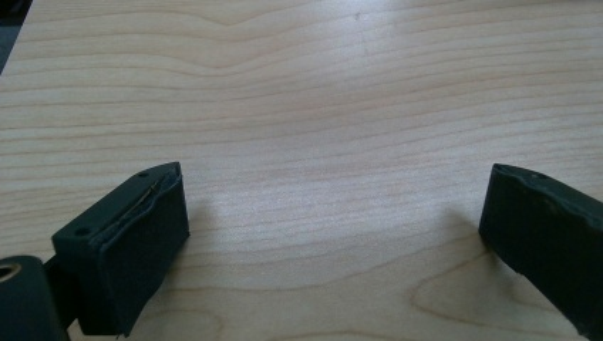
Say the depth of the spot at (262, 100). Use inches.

It's about 5 inches away.

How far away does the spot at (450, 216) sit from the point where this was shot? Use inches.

Roughly 4 inches.

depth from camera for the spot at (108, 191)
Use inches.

Its depth is about 4 inches.

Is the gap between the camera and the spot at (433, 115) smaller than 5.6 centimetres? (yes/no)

No.

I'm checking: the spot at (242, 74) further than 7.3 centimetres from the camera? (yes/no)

Yes.

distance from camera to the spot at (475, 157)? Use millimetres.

That's 108 millimetres.

